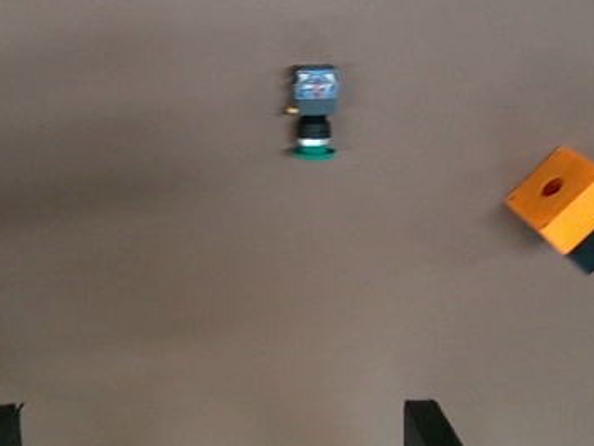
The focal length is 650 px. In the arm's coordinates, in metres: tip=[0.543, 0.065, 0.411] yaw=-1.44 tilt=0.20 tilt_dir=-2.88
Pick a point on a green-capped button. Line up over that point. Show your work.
Green-capped button: at (313, 115)
Spot straight below the gripper: (224, 95)
Offset right in the picture ≈ 0.074 m
Offset up in the picture ≈ -0.014 m
Picture right, in the arm's axes = (cos(yaw), sin(yaw)) = (cos(-1.44), sin(-1.44)) = (0.130, -0.991)
Picture up, in the arm's axes = (-sin(yaw), cos(yaw)) = (0.991, 0.130)
Move = offset right · picture right + offset up · picture up = 0.074 · (0.130, -0.991) + (-0.014) · (0.991, 0.130) = (-0.004, -0.075) m
Target = tip + move = (0.543, 0.065) + (-0.004, -0.075) = (0.539, -0.010) m
Length of the move = √((-0.004)² + (-0.075)²) = 0.075 m
Lined up before the move (within 0.02 m)? 0.075 ≥ 0.02, so no
